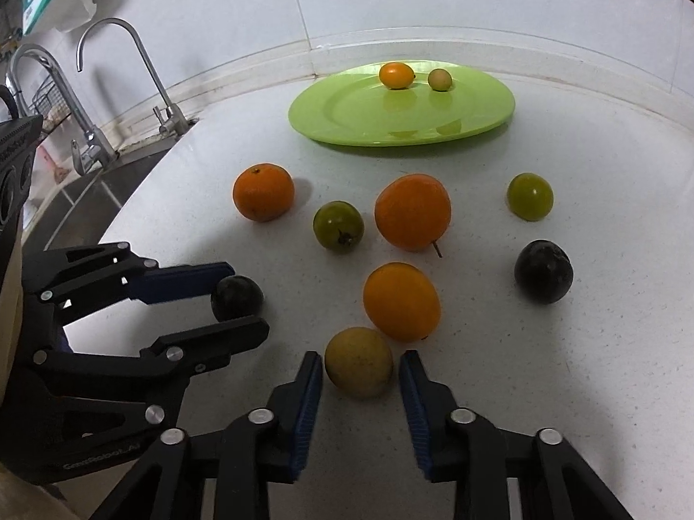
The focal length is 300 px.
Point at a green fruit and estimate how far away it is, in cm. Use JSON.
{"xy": [338, 225], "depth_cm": 15.3}
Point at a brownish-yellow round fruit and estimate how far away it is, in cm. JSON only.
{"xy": [357, 357], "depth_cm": 11.0}
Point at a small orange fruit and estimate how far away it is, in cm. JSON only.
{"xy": [262, 194], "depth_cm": 17.6}
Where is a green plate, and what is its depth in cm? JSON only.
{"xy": [346, 108], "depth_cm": 27.1}
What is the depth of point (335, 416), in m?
0.121
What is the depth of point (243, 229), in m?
0.199
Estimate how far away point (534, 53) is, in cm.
26.8
